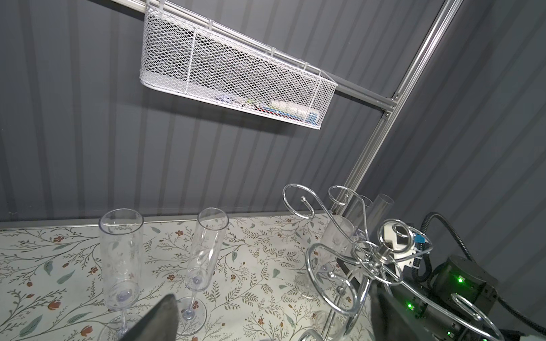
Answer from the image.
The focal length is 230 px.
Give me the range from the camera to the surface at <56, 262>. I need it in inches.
approx. 17.3 in
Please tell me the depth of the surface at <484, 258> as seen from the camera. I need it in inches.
approx. 23.1 in
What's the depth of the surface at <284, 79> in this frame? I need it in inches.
approx. 19.7 in
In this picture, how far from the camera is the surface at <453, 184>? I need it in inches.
approx. 25.9 in
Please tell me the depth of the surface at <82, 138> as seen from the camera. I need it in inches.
approx. 18.8 in
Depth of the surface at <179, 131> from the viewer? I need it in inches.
approx. 21.9 in
